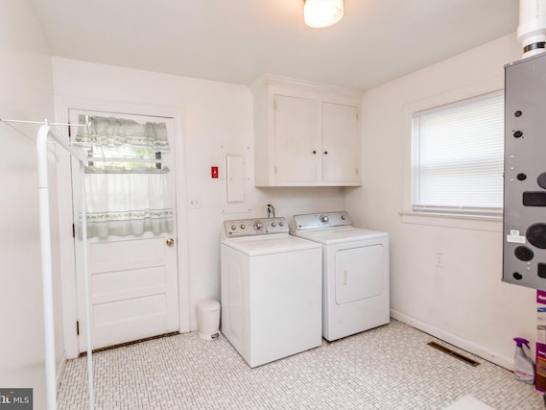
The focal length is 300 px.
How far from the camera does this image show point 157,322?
2.83m

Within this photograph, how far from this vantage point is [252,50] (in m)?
2.35

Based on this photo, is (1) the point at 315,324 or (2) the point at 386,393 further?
(1) the point at 315,324

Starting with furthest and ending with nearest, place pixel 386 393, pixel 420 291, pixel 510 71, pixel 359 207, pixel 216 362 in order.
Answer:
pixel 359 207 > pixel 420 291 > pixel 216 362 > pixel 386 393 > pixel 510 71

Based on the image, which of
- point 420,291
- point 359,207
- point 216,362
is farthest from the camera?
point 359,207

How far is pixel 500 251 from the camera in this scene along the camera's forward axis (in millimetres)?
2245

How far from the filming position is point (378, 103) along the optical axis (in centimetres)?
322

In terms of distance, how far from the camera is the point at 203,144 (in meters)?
2.96

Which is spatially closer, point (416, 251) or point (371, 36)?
point (371, 36)

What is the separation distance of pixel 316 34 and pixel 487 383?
2701mm

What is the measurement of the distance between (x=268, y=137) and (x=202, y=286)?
1.60 meters

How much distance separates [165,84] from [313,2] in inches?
65.5

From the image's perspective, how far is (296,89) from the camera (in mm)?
3000

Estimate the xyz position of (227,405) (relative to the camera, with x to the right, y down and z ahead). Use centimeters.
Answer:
(-29, 128, 193)

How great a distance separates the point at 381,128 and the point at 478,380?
7.68 feet

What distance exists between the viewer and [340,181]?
3.33 metres

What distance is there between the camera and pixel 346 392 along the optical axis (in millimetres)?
2030

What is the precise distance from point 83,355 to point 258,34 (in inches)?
114

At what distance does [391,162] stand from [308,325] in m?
1.81

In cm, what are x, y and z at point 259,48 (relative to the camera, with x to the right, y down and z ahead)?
(-10, -121, 232)

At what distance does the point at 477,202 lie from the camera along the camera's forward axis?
2.42 m

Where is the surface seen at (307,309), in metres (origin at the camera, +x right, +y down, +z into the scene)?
(0.29, 0.89, 2.55)
